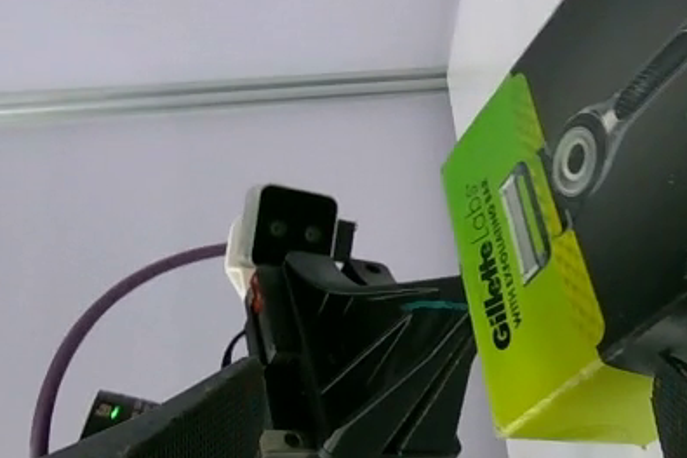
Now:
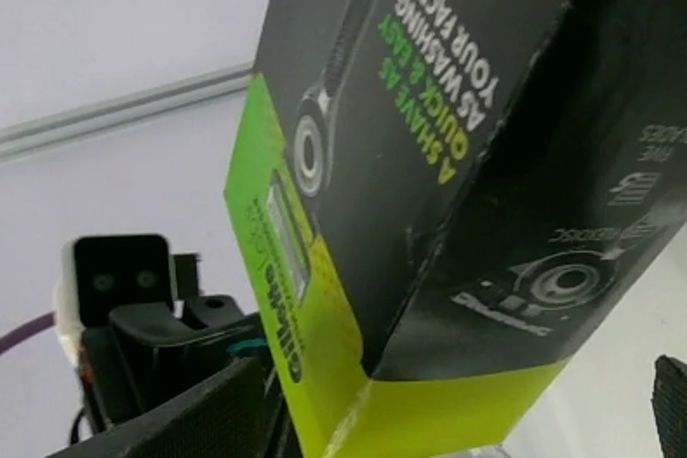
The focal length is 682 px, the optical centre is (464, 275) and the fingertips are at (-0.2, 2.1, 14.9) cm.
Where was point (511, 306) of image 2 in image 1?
out of view
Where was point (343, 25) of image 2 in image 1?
[651, 63]
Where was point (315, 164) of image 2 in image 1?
[583, 170]
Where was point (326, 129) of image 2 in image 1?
[606, 144]
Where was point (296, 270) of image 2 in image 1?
[528, 254]
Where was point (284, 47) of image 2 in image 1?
[561, 62]
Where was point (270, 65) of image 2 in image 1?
[537, 72]
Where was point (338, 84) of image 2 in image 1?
[632, 111]
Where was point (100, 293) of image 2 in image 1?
[273, 237]
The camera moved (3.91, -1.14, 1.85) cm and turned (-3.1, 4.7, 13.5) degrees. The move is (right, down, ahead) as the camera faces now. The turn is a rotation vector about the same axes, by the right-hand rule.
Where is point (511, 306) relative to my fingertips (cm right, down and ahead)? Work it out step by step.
In image 1: out of view, so can't triangulate
Estimated depth: about 12.5 cm
Right of the camera = (x - centre x) * depth / focal length = (511 - 464) * 12.5 / 682 = 0.9 cm
Down from the camera = (y - centre y) * depth / focal length = (306 - 275) * 12.5 / 682 = 0.6 cm
Offset = (right, down, depth) - fingertips = (0.9, 0.6, 12.5) - (-0.2, 2.1, 14.9) = (1.1, -1.5, -2.4) cm
If I closed now, would that point be between the fingertips? no
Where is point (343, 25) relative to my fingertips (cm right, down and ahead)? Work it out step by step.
In image 1: (651, 63)
Lens distortion: small
With the camera's turn undone = (651, 63) rotated by (3.1, -4.7, -13.5) degrees = (537, -6)
Parallax in x = 537 - 343 = 194 px
Pixels from centre = 537 - 464 = 73 px
Depth = (focal length * move right - pixels from centre * move ahead) / parallax = (682 * 3.91 - 73 * 1.85) / 194 = (2666.62 - 135.05) / 194 = 2531.57 / 194 = 13.0 cm
Right of the camera = (x - centre x) * depth / focal length = (343 - 464) * 13.0 / 682 = -2.3 cm
Down from the camera = (y - centre y) * depth / focal length = (25 - 275) * 13.0 / 682 = -4.8 cm
Offset = (right, down, depth) - fingertips = (-2.3, -4.8, 13.0) - (-0.2, 2.1, 14.9) = (-2.1, -6.9, -1.9) cm
If I closed now, would that point be between the fingertips? no
